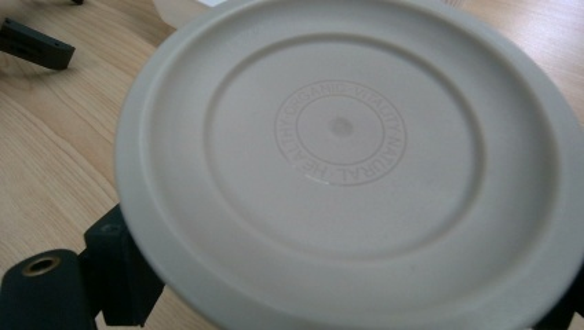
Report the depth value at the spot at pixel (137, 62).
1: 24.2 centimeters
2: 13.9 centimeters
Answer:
1
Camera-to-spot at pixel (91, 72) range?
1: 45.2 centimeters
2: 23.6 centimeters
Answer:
2
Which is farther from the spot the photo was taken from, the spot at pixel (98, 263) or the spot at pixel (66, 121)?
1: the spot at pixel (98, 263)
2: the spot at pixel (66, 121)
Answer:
2
